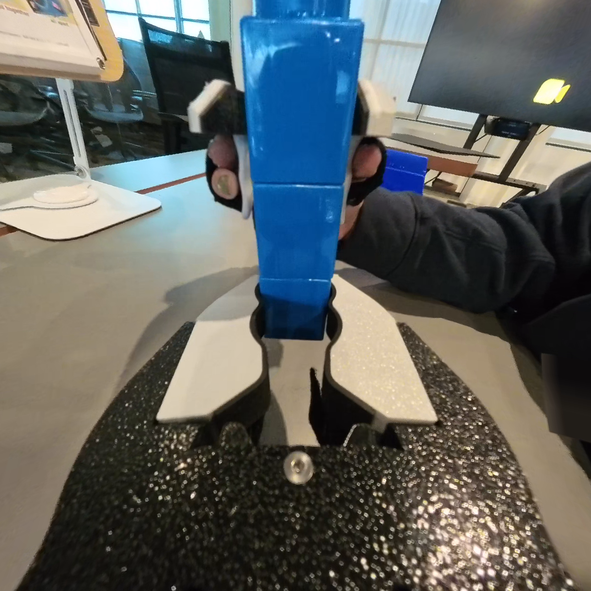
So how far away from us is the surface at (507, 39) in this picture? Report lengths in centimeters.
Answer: ~184.3 centimeters
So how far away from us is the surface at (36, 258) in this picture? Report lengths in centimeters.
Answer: ~26.1 centimeters
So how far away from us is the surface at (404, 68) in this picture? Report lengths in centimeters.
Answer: ~308.5 centimeters
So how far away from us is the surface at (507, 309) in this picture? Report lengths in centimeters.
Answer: ~29.4 centimeters
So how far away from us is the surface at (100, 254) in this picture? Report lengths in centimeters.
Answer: ~28.0 centimeters
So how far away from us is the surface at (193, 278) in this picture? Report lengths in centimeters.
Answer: ~27.0 centimeters
